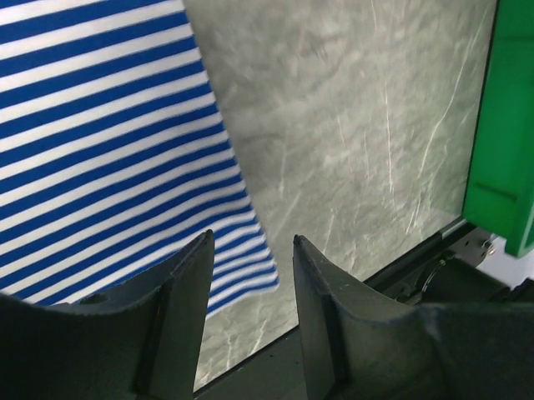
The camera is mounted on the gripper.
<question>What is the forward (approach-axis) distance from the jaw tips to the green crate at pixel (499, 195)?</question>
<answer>About 0.112 m</answer>
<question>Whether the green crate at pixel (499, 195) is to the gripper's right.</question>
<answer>Yes</answer>
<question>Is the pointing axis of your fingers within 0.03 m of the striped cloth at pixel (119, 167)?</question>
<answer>No</answer>
